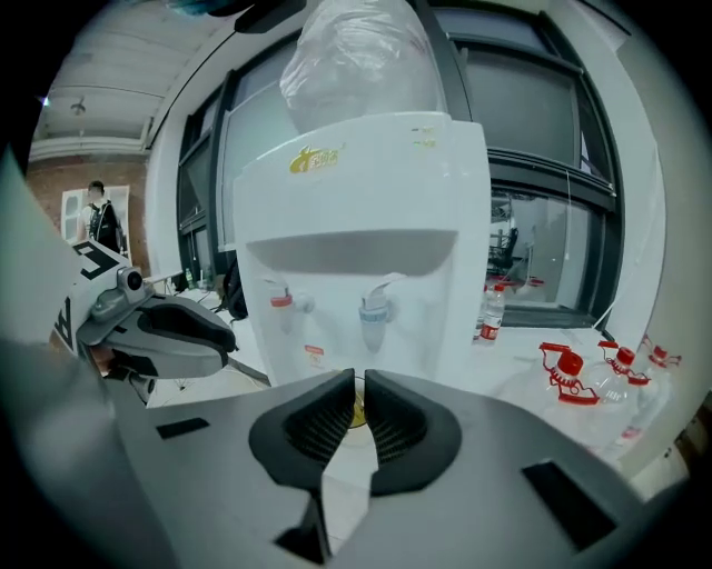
(1) Give the 3D distance separating pixel (256, 246) and pixel (229, 155). (in cm) Round it.
Solution: 163 cm.
(2) distance from pixel (401, 316) to pixel (273, 332)? (in cm) Round it.
Solution: 20 cm.
(3) Check whether pixel (256, 246) lies at a greater depth than pixel (273, 332).
Solution: No.
(4) How far is pixel (442, 349) from where the picture was taken? (in cm) Round it.
Solution: 16 cm.
(5) Depth ordering question: pixel (229, 155) in front of pixel (401, 316) relative to the camera?
Solution: No.
(6) Based on this photo, what's the distance between pixel (442, 349) and pixel (363, 342)? (in cm) Round it.
Solution: 10 cm.
(7) Which is closer to where the photo was taken from, pixel (235, 316) or pixel (363, 342)?
Solution: Pixel (363, 342).
